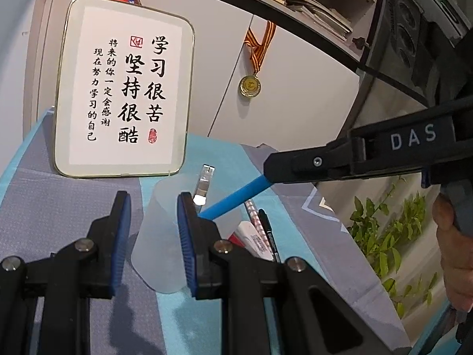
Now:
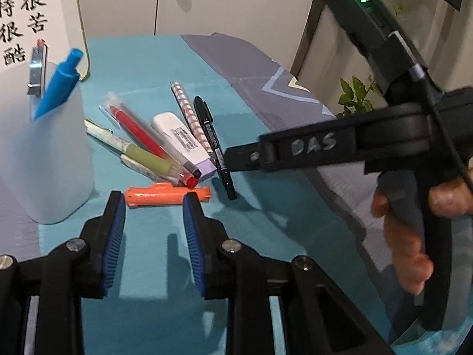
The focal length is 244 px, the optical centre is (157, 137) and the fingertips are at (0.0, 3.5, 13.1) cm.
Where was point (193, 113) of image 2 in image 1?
[260, 223]
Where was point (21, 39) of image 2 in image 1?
[137, 123]
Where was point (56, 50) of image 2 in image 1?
[163, 143]
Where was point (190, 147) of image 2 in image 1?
[262, 250]
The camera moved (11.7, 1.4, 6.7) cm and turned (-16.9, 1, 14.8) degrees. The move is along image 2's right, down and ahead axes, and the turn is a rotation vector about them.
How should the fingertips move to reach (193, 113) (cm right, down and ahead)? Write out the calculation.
In image 1: (260, 223)
Lens distortion: too large to triangulate
Depth ≈ 26.2 cm
Right of the camera = (x - centre x) × depth / focal length = (193 - 157) × 26.2 / 244 = 3.9 cm
Down from the camera = (y - centre y) × depth / focal length = (113 - 137) × 26.2 / 244 = -2.6 cm
Offset = (right, down, depth) - fingertips = (3.9, -2.6, 26.2) - (0.0, 3.5, 13.1) = (3.9, -6.1, 13.1) cm
Would closing now pinch that exact spot? no
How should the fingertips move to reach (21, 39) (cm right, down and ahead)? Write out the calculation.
In image 1: (137, 123)
Lens distortion: too large to triangulate
Depth ≈ 24.5 cm
Right of the camera ≈ -16.4 cm
Down from the camera ≈ -11.8 cm
Offset = (right, down, depth) - fingertips = (-16.4, -11.8, 24.5) - (0.0, 3.5, 13.1) = (-16.4, -15.3, 11.4) cm
Would closing now pinch that exact spot? no
